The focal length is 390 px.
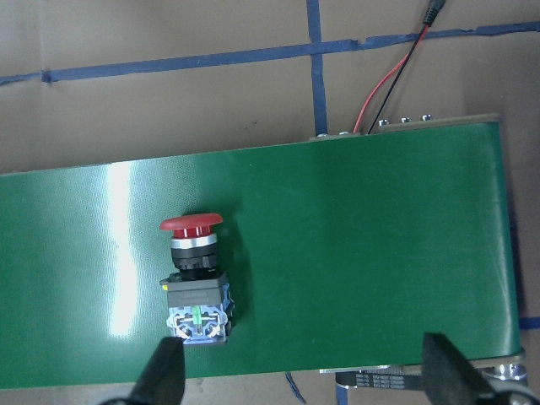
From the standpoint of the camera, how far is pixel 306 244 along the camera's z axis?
0.863 ft

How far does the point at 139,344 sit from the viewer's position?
0.883ft

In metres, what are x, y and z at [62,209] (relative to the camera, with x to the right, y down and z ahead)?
(-0.146, 0.005, 0.274)

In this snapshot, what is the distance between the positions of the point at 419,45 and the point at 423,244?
17.3 cm

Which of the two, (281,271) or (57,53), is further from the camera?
(57,53)

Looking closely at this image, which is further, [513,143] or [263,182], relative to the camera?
[513,143]

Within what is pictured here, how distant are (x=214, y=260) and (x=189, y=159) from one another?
71mm

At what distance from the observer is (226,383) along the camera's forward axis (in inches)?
13.32

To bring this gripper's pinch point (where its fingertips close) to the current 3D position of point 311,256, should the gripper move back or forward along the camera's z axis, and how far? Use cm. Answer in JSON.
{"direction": "forward", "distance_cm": 10.2}

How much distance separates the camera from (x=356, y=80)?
32.8 centimetres

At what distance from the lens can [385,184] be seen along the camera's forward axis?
10.15 inches

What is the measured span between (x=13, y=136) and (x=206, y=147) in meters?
0.175

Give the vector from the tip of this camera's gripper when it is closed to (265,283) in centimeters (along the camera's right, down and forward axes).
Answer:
(-1.6, -0.3, 10.5)

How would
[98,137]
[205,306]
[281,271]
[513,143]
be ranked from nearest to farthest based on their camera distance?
[205,306] → [281,271] → [513,143] → [98,137]

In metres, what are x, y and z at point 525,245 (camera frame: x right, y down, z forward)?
(0.208, 0.035, 0.321)

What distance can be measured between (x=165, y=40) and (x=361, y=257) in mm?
246

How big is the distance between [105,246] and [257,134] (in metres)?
0.150

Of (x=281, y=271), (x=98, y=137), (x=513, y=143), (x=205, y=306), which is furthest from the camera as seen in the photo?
(x=98, y=137)

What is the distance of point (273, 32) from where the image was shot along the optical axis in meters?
0.333

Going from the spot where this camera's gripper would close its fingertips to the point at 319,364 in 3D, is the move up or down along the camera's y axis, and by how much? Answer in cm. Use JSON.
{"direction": "down", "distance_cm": 4.9}

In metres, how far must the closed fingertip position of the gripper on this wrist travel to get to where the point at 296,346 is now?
0.108

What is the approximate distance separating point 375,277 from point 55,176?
231 mm

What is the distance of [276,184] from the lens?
263 mm

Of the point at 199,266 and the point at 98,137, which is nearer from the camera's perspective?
the point at 199,266

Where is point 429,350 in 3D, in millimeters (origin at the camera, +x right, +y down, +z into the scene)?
(56, 52, 138)

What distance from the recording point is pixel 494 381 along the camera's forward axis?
0.826 ft

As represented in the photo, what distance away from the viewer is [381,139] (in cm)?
25.6
